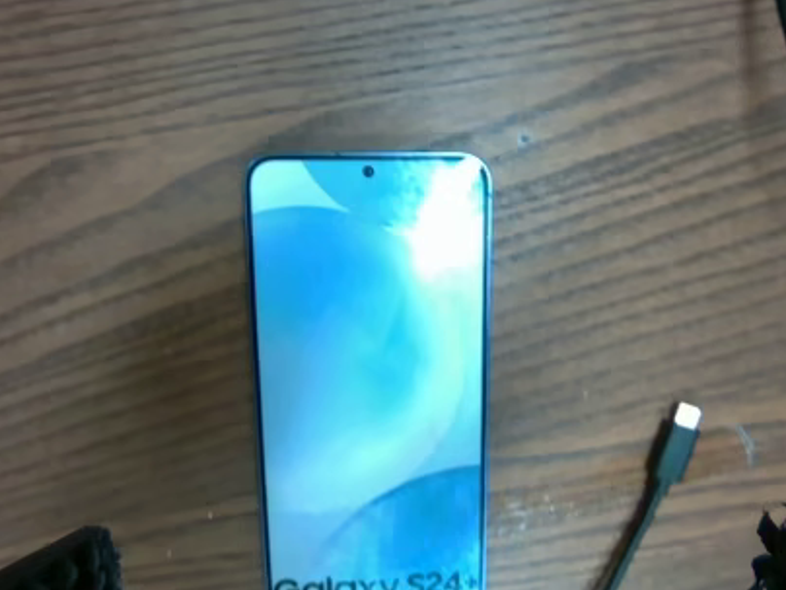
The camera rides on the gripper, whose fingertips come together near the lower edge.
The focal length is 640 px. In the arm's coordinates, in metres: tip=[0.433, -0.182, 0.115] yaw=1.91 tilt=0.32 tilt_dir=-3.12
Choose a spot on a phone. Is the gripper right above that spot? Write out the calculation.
Phone: pixel (370, 222)
Where the gripper would land: (386, 390)
Error right in the image ~ -0.005 m
Error up in the image ~ 0.054 m
Image right, in the arm's axes = (cos(yaw), sin(yaw)) = (cos(1.91), sin(1.91)) = (-0.333, 0.943)
Image up, in the arm's axes = (-sin(yaw), cos(yaw)) = (-0.943, -0.333)
Move = error right * image right + error up * image up = -0.005 * (-0.333, 0.943) + 0.054 * (-0.943, -0.333) = (-0.049, -0.023) m
New position = tip + move = (0.433, -0.182) + (-0.049, -0.023) = (0.384, -0.205) m
Length of the move = sqrt((-0.049)**2 + (-0.023)**2) = 0.054 m
Lined up (within 0.02 m)? 0.054 >= 0.02, so no
